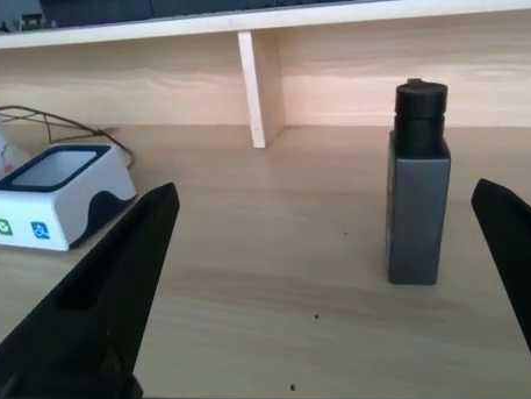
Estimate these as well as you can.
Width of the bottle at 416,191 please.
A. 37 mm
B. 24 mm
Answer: A
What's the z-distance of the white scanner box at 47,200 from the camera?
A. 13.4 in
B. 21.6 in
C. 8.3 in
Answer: A
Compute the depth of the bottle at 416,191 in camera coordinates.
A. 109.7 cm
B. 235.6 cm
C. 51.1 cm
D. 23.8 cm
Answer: D
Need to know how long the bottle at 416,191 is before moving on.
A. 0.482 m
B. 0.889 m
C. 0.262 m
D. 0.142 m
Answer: D
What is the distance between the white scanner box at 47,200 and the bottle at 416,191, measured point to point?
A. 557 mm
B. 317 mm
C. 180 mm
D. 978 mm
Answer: B
